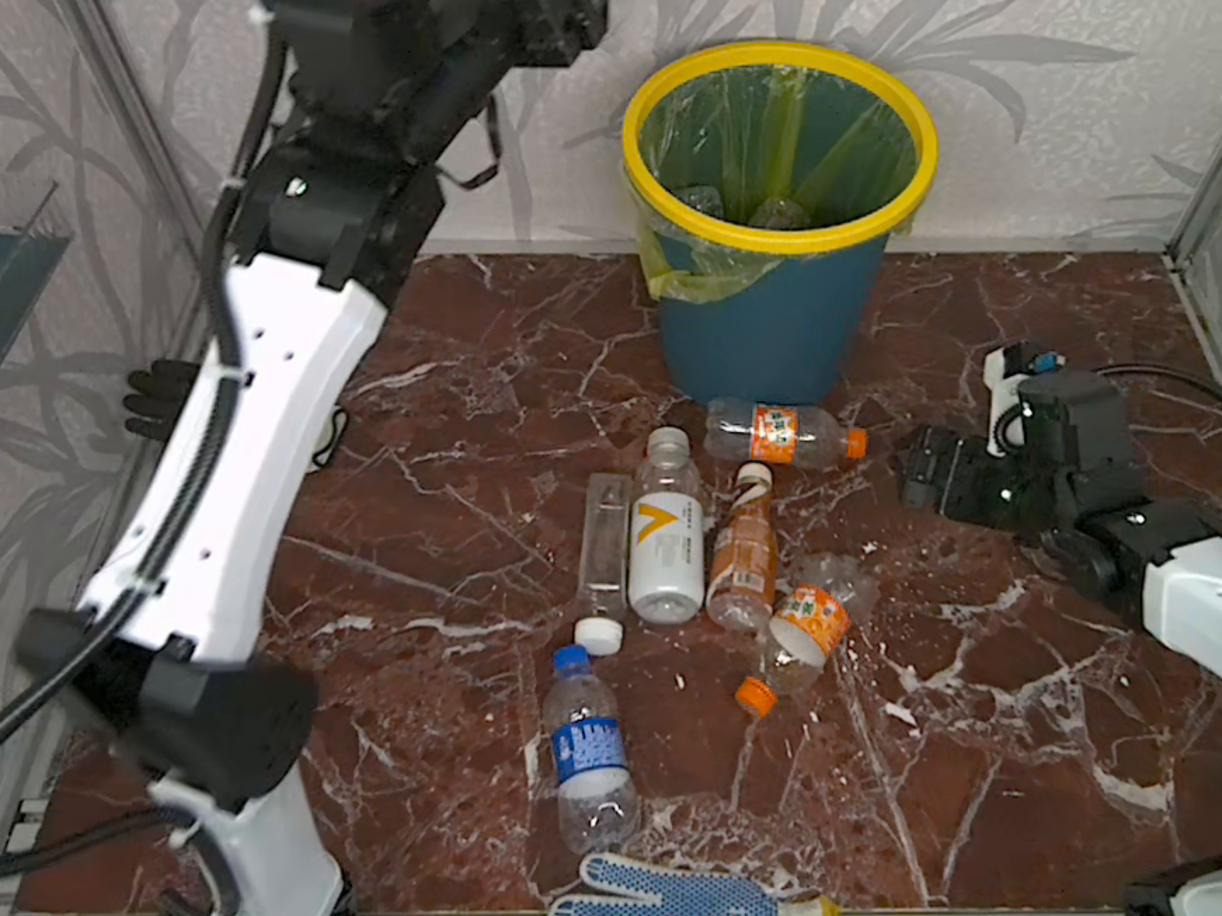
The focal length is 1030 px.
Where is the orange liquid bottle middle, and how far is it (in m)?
(744, 551), 0.920 m
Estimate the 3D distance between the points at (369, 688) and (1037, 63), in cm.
91.1
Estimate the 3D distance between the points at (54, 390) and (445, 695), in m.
0.482
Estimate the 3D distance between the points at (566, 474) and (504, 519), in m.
0.075
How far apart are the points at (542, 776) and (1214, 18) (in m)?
0.982
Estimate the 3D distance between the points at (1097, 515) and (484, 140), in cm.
44.7
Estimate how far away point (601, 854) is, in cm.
80.2
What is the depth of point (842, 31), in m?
1.077
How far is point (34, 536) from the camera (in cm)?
95.0
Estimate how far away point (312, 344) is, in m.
0.476
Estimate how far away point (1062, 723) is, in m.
0.881
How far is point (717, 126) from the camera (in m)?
1.039
